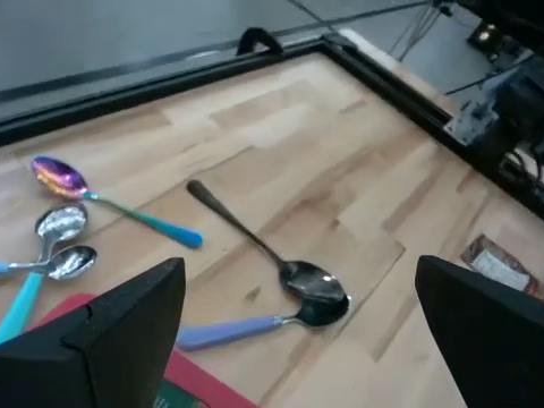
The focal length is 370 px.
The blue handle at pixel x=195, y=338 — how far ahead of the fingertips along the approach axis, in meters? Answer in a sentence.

The axial distance from the jaws to the blue handle at pixel x=195, y=338 is 0.149 m.

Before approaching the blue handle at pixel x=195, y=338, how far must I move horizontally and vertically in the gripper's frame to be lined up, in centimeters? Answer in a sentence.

The alignment correction needed for the blue handle at pixel x=195, y=338 in the end effector's frame is 7.0 cm to the left and 14.8 cm down.

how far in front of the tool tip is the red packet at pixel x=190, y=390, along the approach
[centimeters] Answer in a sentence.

For the fingertips to be even with the red packet at pixel x=190, y=390, the arm must advance 8.7 cm.

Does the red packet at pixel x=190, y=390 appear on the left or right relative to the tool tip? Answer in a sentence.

Aligning the TCP with the red packet at pixel x=190, y=390 requires a shift to the left.

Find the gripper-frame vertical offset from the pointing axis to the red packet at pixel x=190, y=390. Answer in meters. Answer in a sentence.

The TCP, moving up or down in gripper coordinates to center on the red packet at pixel x=190, y=390, needs to go 0.138 m down.

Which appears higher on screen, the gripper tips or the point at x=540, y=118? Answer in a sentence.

In the photo, the point at x=540, y=118 appears higher than the gripper tips.

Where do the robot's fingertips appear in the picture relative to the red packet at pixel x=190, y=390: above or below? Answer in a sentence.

The robot's fingertips appear above the red packet at pixel x=190, y=390 in the picture.

